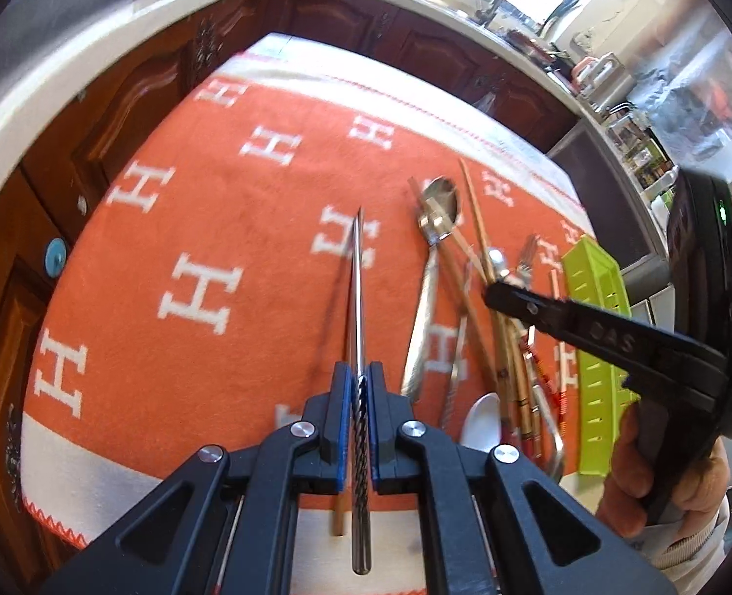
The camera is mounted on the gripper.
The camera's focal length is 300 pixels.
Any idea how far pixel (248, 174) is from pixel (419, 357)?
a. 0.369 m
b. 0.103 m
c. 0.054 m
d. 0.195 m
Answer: d.
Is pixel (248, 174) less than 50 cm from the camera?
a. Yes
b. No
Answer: a.
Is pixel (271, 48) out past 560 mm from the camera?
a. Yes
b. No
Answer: b.
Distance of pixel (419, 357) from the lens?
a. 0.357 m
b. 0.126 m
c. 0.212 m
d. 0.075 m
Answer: c.
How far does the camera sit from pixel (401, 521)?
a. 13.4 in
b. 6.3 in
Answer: b.
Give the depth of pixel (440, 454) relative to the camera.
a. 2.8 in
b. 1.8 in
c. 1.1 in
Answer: a.
